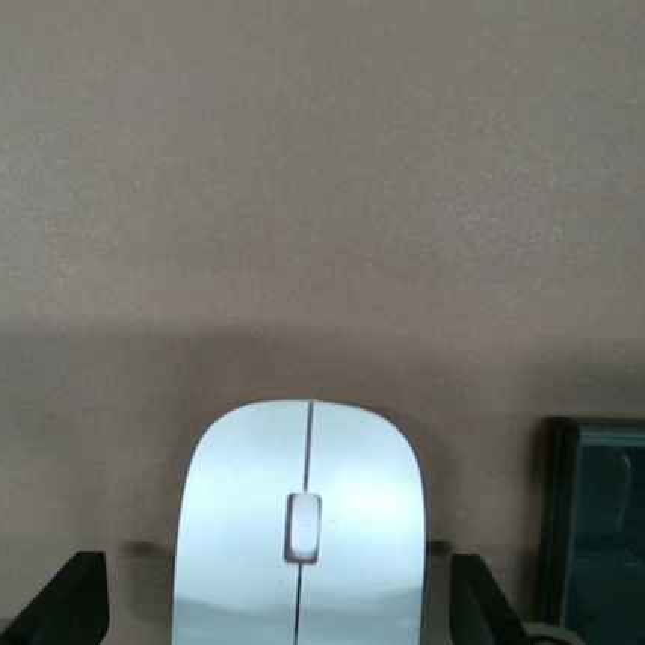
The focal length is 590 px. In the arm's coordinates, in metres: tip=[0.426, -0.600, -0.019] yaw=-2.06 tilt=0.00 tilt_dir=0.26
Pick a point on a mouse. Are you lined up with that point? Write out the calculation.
Mouse: pixel (299, 570)
Going straight down, the gripper lands at: (279, 590)
Offset right in the picture ≈ 0.007 m
Offset up in the picture ≈ 0.022 m
Picture right, in the arm's axes = (cos(yaw), sin(yaw)) = (cos(-2.06), sin(-2.06)) = (-0.470, -0.883)
Picture up, in the arm's axes = (-sin(yaw), cos(yaw)) = (0.883, -0.470)
Move = offset right * picture right + offset up * picture up = 0.007 * (-0.470, -0.883) + 0.022 * (0.883, -0.470) = (0.016, -0.017) m
Target = tip + move = (0.426, -0.600) + (0.016, -0.017) = (0.442, -0.617) m
Length of the move = sqrt(0.016^2 + (-0.017)^2) = 0.023 m
Lined up (within 0.02 m)? 0.023 >= 0.02, so no
